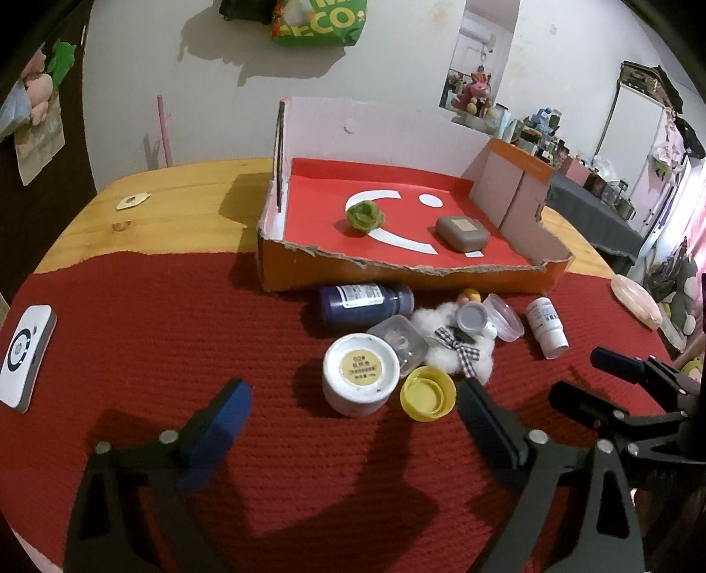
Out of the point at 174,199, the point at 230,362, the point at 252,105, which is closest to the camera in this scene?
the point at 230,362

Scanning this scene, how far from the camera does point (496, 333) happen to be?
6.45 inches

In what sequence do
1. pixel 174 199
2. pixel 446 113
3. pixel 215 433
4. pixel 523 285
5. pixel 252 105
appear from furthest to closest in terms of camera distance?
pixel 446 113 → pixel 252 105 → pixel 174 199 → pixel 523 285 → pixel 215 433

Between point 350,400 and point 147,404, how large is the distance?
0.116 meters

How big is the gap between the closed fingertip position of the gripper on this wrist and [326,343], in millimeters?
37

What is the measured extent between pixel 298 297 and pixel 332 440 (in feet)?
0.318

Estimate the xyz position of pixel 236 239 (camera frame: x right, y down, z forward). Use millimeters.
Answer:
(-105, -59, 221)

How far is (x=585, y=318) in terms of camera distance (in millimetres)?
226

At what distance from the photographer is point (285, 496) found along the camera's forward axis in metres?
0.100

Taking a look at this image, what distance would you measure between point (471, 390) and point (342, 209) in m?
0.228

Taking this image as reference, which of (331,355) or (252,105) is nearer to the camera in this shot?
(331,355)

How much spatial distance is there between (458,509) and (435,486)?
0.78 inches

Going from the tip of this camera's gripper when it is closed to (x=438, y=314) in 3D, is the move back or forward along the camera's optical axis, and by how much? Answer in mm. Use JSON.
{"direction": "forward", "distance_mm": 36}

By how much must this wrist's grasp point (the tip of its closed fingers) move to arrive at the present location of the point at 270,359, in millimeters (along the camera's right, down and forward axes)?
(-47, -4, 18)

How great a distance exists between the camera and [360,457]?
11.9 centimetres

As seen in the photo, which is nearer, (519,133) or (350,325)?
(350,325)

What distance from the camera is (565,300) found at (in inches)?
9.42

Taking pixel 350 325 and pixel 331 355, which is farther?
pixel 350 325

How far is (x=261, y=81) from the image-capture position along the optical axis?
0.764 m

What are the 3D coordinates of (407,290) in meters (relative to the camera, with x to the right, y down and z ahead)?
(0.035, -0.010, 0.173)

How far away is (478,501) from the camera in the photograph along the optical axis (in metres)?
0.105

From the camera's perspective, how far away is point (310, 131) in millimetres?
269

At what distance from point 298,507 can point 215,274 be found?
0.165 metres

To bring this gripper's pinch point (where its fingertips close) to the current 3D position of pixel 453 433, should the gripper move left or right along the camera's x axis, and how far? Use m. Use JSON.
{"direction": "right", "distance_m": 0.056}

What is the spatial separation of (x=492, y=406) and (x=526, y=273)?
0.483ft

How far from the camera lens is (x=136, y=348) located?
132 mm

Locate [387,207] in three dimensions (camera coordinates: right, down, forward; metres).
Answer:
(0.038, -0.111, 0.291)
